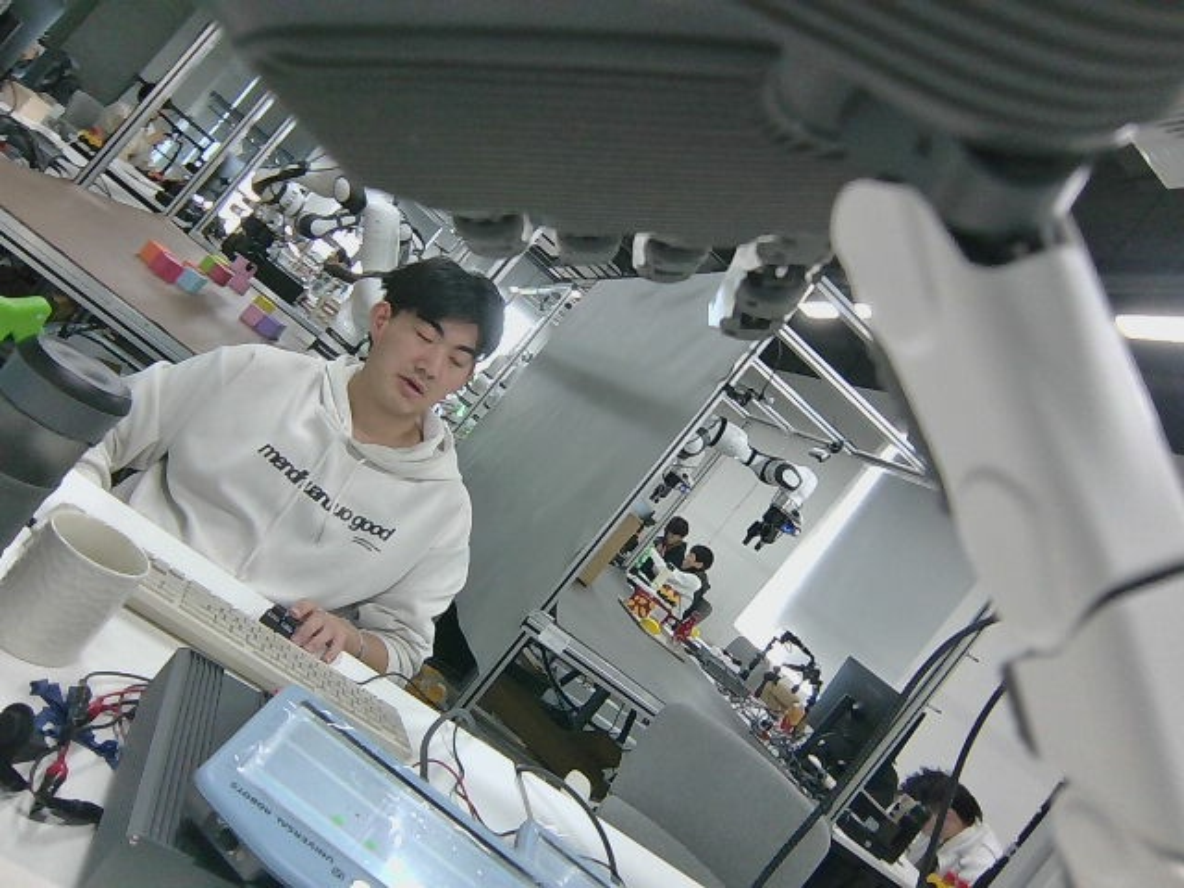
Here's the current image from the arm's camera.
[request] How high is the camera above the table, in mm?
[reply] 390
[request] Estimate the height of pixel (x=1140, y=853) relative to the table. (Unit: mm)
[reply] 395
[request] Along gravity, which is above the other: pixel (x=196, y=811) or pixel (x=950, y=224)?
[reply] pixel (x=950, y=224)
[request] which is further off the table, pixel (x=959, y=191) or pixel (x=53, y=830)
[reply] pixel (x=959, y=191)
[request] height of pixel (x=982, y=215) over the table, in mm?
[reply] 428
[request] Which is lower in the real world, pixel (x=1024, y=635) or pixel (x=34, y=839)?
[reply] pixel (x=34, y=839)
